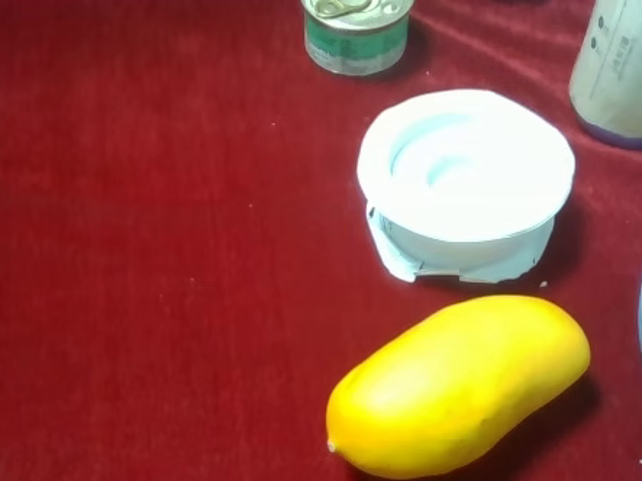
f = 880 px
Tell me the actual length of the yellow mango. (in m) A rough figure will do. Somewhere around 0.11 m.
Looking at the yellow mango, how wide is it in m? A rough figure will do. Somewhere near 0.06 m.
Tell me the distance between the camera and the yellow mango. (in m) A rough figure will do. Depth: 0.34 m.
